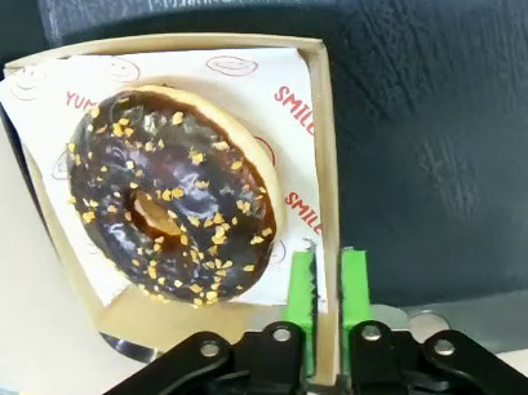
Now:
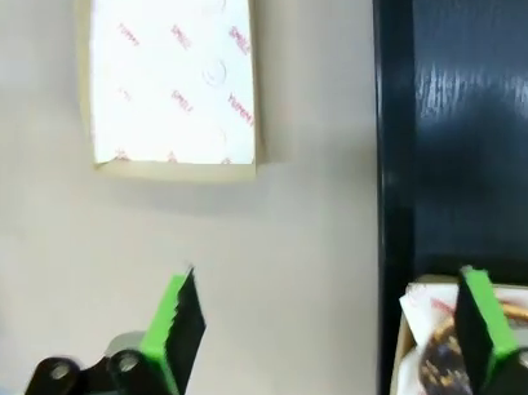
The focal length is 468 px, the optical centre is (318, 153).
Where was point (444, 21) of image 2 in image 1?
out of view
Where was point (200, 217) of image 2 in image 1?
out of view
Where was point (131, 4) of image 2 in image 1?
out of view
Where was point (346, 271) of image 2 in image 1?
hidden
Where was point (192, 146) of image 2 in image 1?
out of view
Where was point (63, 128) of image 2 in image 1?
out of view
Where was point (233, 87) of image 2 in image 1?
out of view
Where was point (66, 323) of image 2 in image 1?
out of view
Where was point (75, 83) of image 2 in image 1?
out of view
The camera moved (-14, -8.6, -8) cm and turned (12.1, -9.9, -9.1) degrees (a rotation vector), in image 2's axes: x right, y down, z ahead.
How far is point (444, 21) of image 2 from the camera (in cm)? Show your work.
In image 1: out of view, so can't triangulate
Estimated depth ~ 24.8 cm
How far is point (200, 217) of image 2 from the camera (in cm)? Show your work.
In image 1: out of view, so can't triangulate
Estimated depth ~ 32.6 cm
